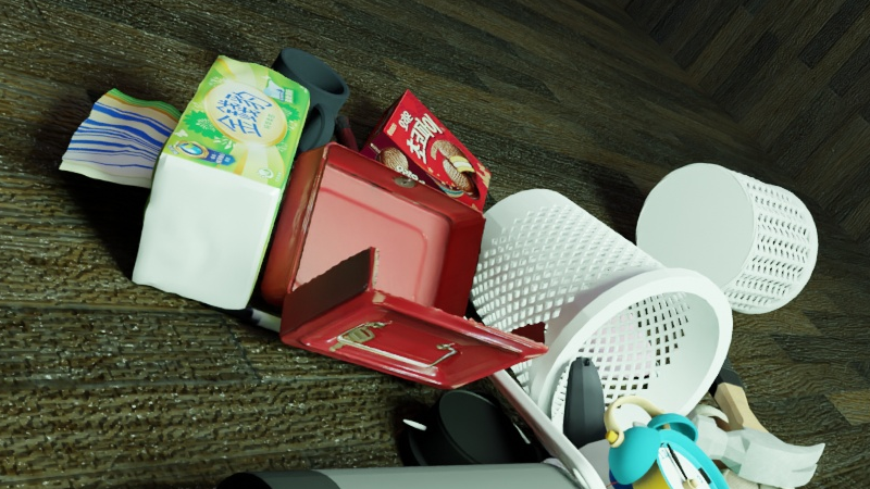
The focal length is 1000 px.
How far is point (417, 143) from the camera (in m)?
1.046
